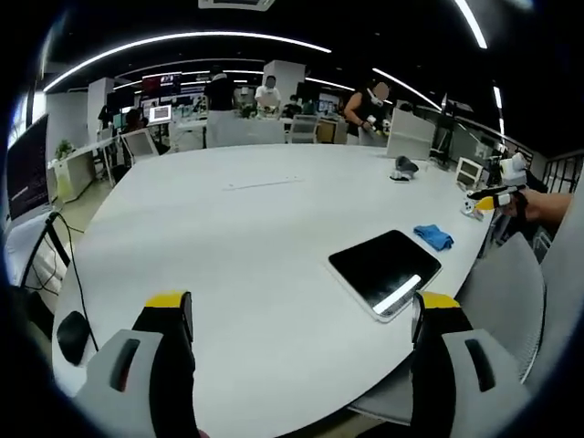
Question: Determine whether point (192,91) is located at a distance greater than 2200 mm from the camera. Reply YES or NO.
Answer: YES

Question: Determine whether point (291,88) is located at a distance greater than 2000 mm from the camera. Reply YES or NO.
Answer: YES

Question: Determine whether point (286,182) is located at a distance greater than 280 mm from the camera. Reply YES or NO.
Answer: YES

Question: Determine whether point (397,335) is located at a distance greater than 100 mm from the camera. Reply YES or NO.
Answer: YES

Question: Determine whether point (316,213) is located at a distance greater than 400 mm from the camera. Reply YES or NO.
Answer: YES

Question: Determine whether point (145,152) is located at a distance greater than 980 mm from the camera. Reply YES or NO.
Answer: YES

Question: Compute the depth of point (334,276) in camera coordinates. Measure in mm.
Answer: From the lens, point (334,276) is about 325 mm away.

